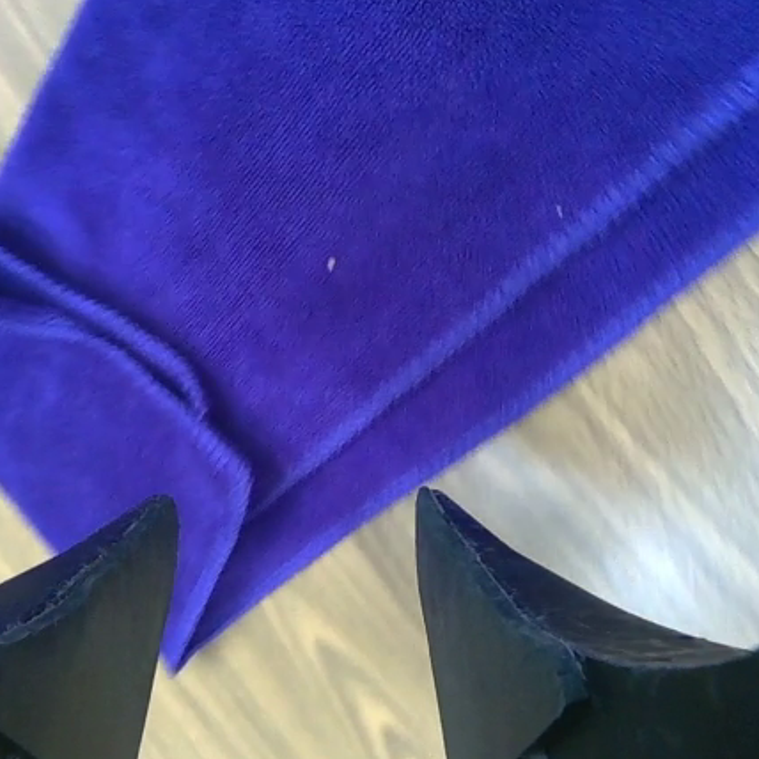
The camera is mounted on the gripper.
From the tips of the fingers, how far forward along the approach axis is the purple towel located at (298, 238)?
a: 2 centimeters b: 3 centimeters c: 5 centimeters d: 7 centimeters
d
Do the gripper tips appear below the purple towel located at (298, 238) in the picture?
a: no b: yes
b
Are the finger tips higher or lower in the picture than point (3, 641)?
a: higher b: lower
a
